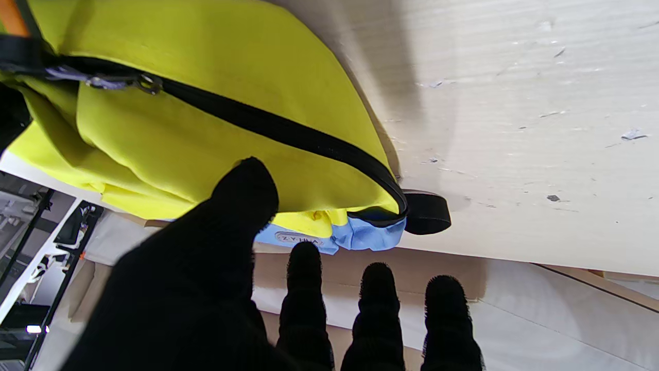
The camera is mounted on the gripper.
(1) Is the point at (160, 34) further away from the camera than the point at (550, 181)? Answer in JSON.
Solution: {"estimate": false}
(2) The point at (189, 159) is how far from the camera in centimetres? Answer in JSON.
Solution: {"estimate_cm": 12.1}
(3) the depth at the point at (445, 235) in centimetres? Answer in JSON.
Solution: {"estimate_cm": 41.0}
(4) I'd like the distance from the camera to the point at (555, 254). In centimetres, please. Answer in JSON.
Solution: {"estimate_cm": 38.4}
(5) depth from camera for the point at (489, 289)
In centimetres, please. Answer in JSON.
Solution: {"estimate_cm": 50.8}
